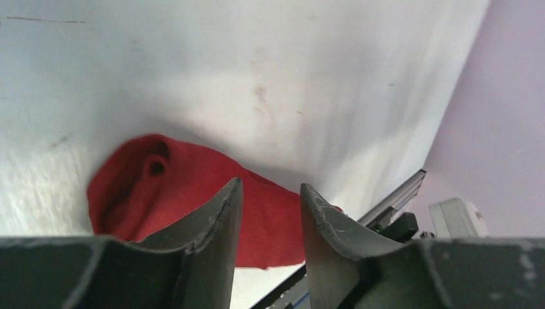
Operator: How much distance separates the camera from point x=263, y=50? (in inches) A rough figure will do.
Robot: ~7 in
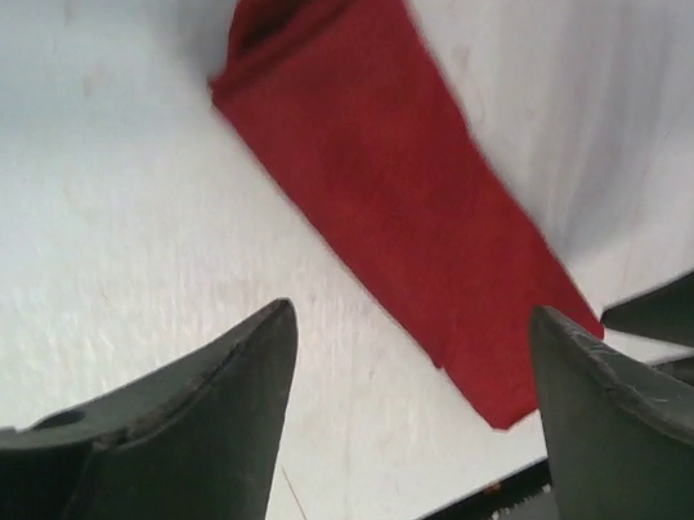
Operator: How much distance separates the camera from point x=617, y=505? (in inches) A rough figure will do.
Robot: ~3 in
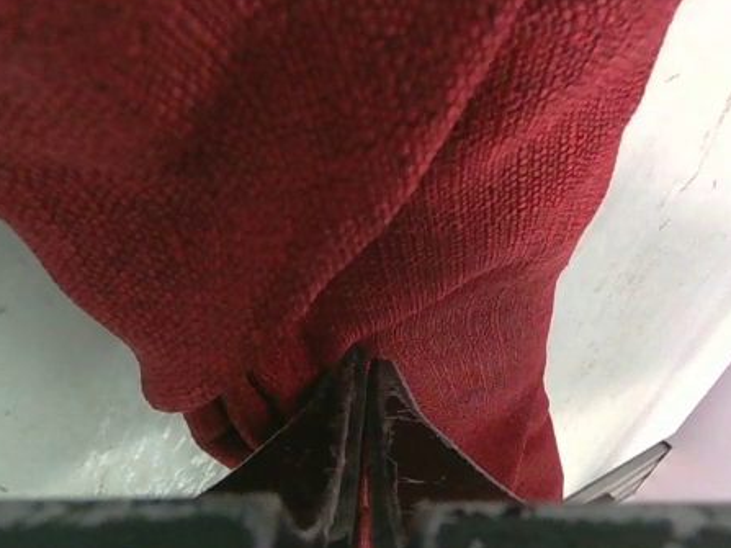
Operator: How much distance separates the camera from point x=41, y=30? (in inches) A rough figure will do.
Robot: ~3 in
